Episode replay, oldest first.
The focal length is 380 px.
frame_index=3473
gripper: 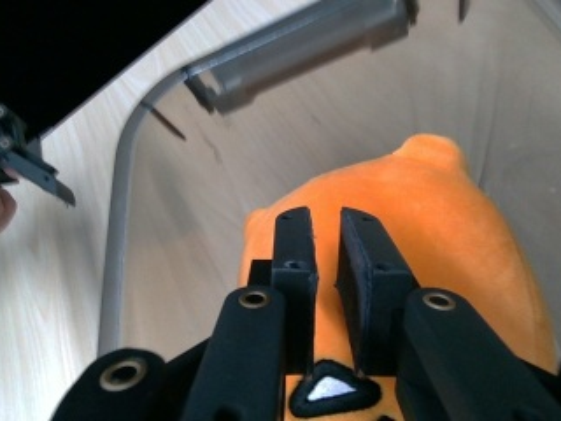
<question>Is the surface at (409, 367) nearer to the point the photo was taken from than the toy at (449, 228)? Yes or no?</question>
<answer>Yes</answer>
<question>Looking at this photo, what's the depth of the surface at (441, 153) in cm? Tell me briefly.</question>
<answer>It's roughly 15.0 cm from the lens.</answer>
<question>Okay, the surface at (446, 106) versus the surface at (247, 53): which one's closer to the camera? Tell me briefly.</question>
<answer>The surface at (247, 53) is nearer the lens.</answer>
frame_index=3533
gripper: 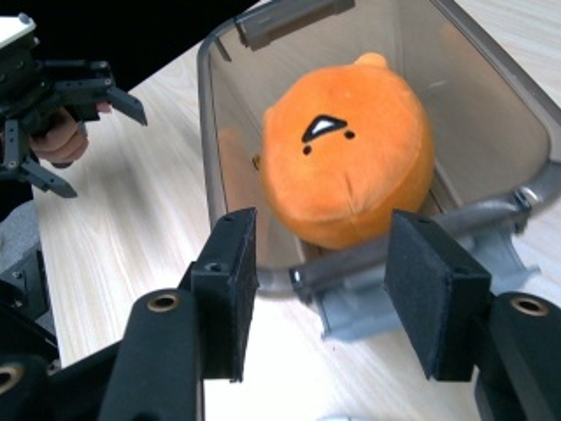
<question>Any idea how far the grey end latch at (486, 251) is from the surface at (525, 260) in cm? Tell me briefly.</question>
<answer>roughly 11.8 cm</answer>
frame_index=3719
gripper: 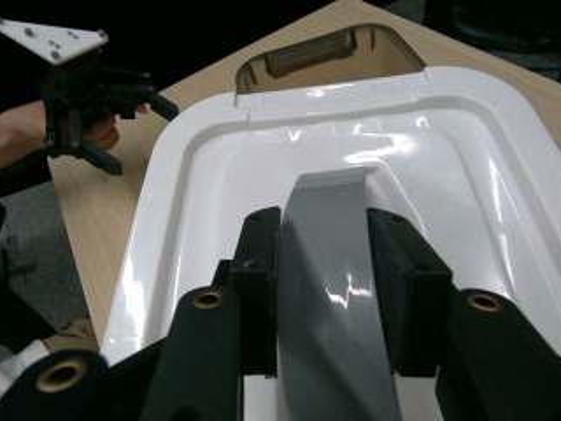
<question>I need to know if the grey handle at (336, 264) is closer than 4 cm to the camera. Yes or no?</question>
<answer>No</answer>
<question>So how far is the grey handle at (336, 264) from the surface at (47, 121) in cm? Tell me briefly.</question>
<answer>Approximately 40.0 cm.</answer>
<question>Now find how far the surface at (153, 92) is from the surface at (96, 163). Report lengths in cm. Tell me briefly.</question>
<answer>Best guess: 11.1 cm.</answer>
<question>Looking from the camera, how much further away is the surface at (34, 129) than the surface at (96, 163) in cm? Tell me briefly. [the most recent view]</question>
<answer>Something like 6.2 cm.</answer>
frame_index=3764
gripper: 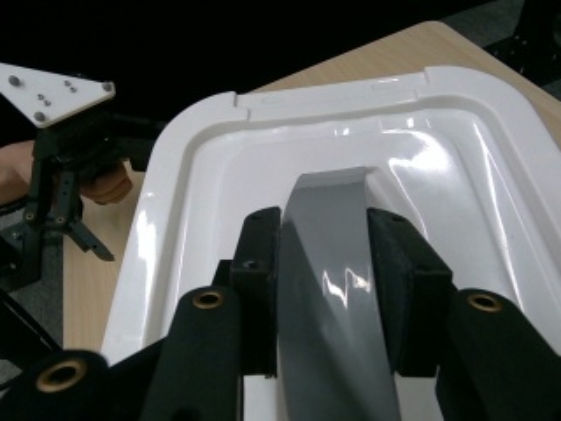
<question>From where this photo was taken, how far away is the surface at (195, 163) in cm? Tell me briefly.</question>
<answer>About 17.5 cm from the camera.</answer>
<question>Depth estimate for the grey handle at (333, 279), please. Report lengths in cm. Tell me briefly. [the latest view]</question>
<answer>Looks like 8.1 cm.</answer>
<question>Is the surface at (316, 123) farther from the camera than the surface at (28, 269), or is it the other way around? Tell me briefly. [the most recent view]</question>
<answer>My answer is the surface at (28, 269).</answer>
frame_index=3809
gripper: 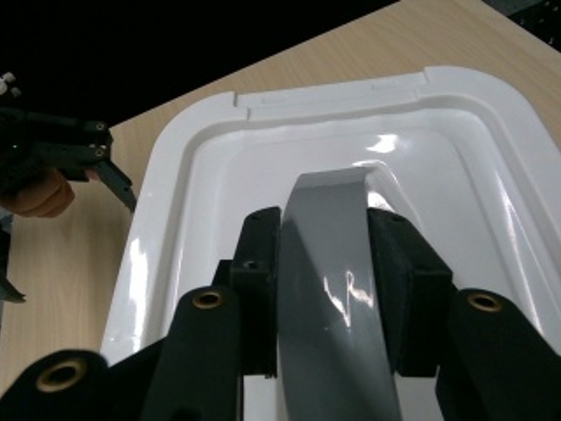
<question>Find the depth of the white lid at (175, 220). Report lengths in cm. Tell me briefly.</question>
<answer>It's 15.6 cm away.</answer>
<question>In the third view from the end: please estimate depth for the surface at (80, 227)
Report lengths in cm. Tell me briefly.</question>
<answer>About 48.6 cm.</answer>
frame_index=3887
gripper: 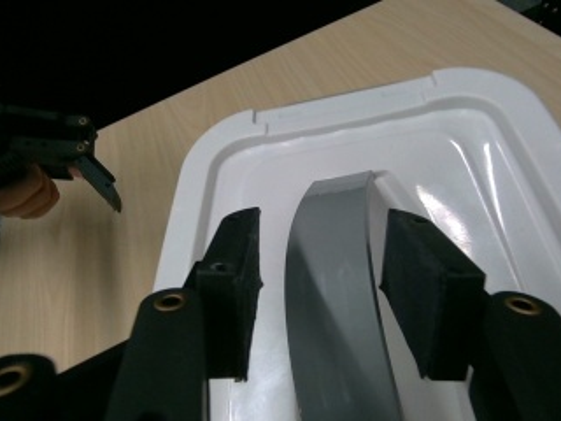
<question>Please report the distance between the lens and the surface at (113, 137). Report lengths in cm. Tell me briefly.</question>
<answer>It's about 45.9 cm away.</answer>
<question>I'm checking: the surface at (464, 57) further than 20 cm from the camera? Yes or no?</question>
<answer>Yes</answer>
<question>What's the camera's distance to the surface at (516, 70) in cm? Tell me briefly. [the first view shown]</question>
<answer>Around 24.2 cm.</answer>
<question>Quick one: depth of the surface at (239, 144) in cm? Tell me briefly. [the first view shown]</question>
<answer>Estimated at 31.1 cm.</answer>
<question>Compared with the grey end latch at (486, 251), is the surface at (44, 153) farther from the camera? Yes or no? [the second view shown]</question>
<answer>Yes</answer>
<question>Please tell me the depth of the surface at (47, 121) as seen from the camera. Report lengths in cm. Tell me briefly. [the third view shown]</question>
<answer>Roughly 38.2 cm from the viewpoint.</answer>
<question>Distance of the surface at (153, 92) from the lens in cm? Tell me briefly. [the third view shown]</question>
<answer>43.2 cm.</answer>
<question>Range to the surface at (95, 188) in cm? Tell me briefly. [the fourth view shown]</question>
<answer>Somewhere near 36.7 cm.</answer>
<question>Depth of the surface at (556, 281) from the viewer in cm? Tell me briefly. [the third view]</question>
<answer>It's 10.6 cm away.</answer>
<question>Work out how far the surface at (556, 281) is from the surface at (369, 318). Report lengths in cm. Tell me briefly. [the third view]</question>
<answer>roughly 6.7 cm</answer>
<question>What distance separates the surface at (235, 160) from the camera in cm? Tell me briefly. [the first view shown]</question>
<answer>It's 30.5 cm away.</answer>
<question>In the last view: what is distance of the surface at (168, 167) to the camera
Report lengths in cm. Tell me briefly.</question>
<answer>Looks like 40.1 cm.</answer>
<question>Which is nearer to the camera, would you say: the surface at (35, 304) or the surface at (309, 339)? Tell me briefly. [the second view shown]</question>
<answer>The surface at (309, 339), by the look of it.</answer>
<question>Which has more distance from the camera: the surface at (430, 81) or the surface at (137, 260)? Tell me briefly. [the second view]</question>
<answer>I'd go with the surface at (137, 260).</answer>
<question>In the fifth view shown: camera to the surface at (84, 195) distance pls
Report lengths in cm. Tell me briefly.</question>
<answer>Close to 42.7 cm.</answer>
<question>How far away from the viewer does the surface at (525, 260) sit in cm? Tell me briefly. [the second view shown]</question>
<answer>The surface at (525, 260) sits about 25.2 cm away.</answer>
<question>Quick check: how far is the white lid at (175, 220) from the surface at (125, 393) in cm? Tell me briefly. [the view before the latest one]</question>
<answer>approx 9.7 cm</answer>
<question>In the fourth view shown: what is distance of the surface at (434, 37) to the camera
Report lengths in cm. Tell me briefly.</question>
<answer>About 55.4 cm.</answer>
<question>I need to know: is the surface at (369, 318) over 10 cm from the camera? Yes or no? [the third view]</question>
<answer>No</answer>
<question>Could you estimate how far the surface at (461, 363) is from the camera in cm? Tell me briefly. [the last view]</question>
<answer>7.4 cm from the camera.</answer>
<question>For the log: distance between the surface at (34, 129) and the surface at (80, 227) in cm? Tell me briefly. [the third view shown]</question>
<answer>That's roughly 12.8 cm.</answer>
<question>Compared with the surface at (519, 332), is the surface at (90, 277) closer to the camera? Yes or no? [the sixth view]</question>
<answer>No</answer>
